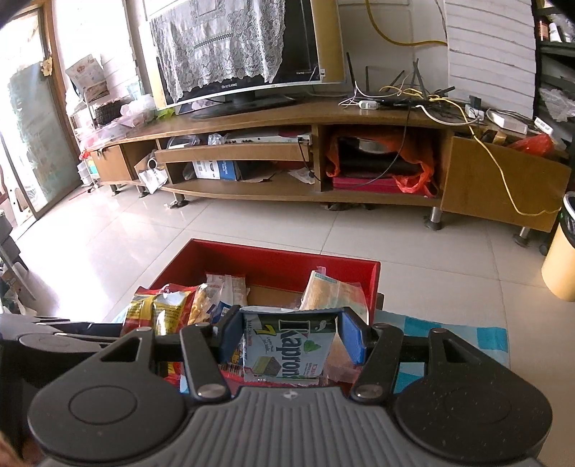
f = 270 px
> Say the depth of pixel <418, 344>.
8.3 cm.
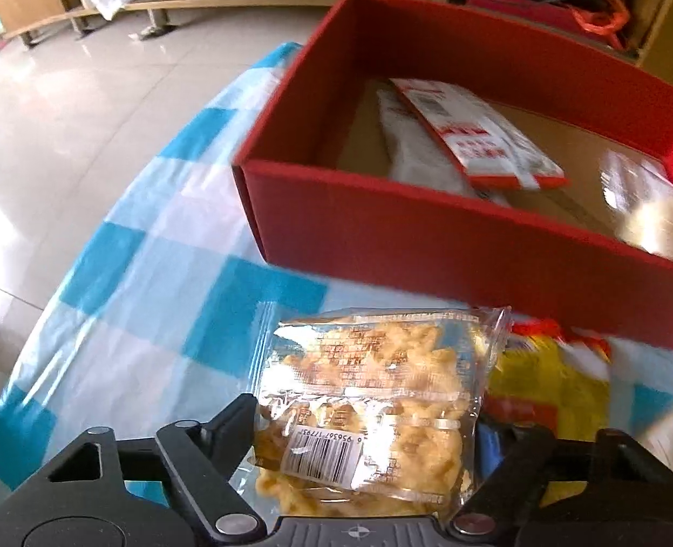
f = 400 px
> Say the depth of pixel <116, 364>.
17.2 cm.
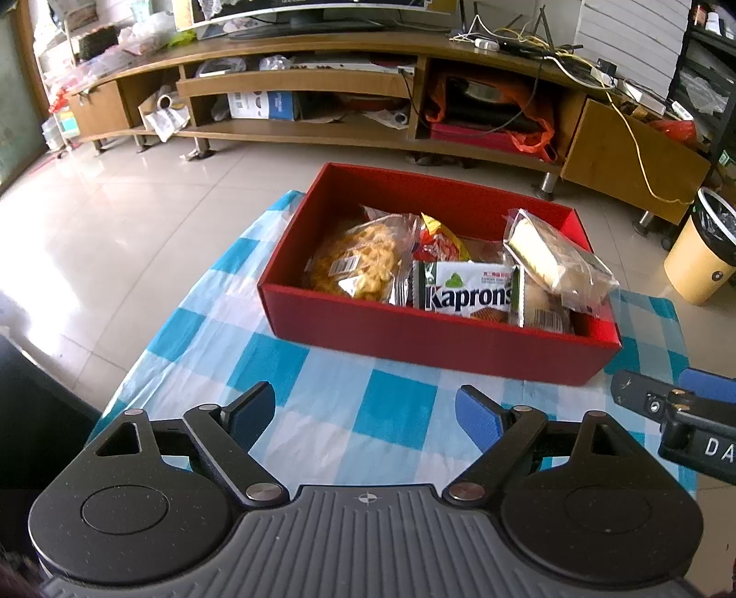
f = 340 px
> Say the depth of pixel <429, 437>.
24.1 cm.
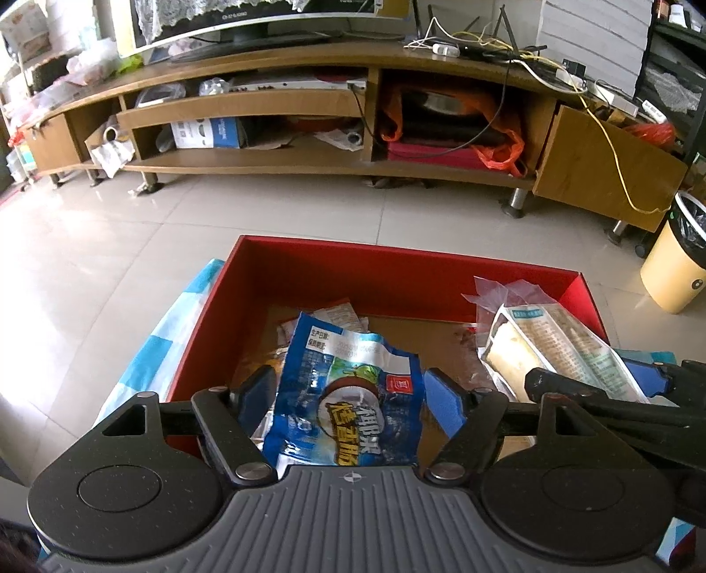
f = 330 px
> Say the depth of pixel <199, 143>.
78.2 cm.
